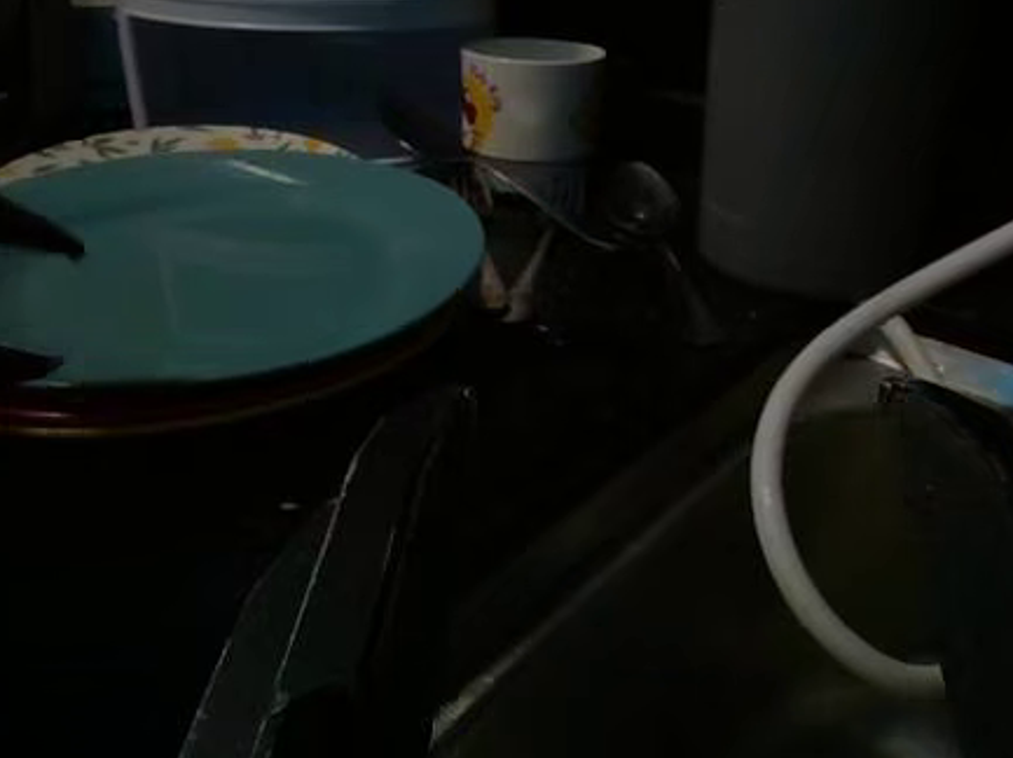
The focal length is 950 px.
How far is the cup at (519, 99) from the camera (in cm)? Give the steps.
Physical span ≈ 7.7 cm
Opposite edges: (464, 99), (600, 99)
Apparent span = 600 - 464 = 136 px
Distance from the camera = focal length · physical span / apparent span = 950 · 7.7 / 136 = 53.8 cm
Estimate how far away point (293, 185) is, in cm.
43.3
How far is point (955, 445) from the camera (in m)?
0.094
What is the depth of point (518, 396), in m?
0.347
